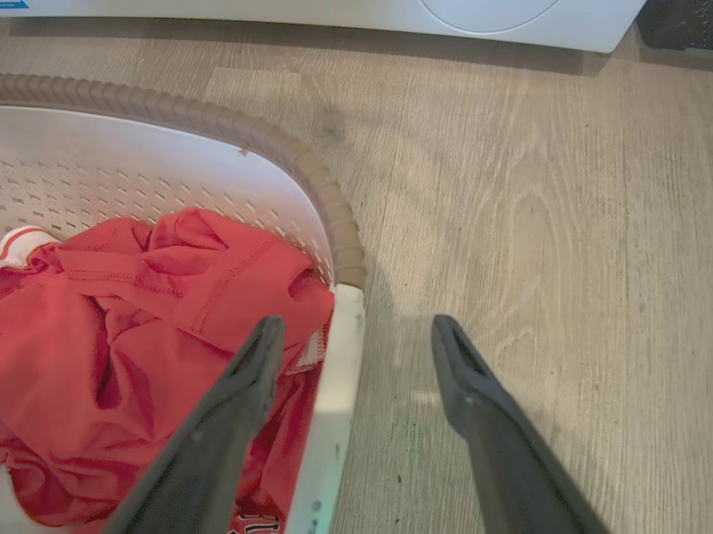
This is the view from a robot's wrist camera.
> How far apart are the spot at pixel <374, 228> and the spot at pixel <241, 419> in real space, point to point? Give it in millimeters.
229 millimeters
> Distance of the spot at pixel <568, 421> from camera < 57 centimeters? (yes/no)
yes
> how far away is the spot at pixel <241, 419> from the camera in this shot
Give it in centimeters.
8.2 centimeters
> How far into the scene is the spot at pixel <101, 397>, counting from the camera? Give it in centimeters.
20.5 centimeters
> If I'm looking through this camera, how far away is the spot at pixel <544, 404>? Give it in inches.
9.9 inches
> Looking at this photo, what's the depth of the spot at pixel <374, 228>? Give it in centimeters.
29.8 centimeters
